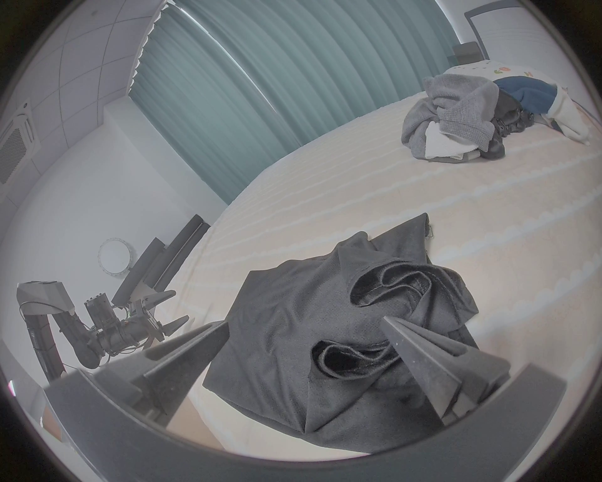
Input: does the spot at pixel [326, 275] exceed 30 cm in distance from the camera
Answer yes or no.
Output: No.
